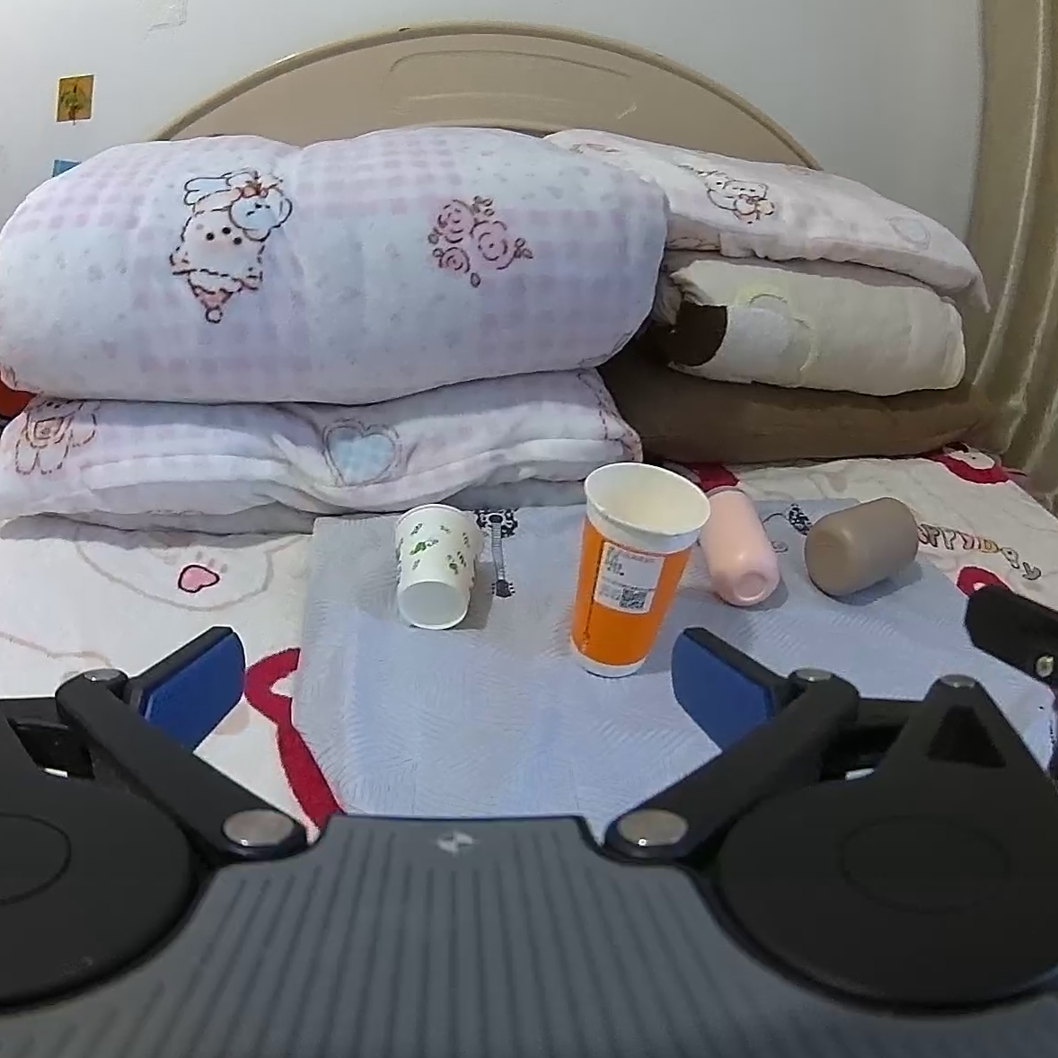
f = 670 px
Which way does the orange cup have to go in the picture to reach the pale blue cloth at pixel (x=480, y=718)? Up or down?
down
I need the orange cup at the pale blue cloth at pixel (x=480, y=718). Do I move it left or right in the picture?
left
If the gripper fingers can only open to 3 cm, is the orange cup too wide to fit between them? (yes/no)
yes
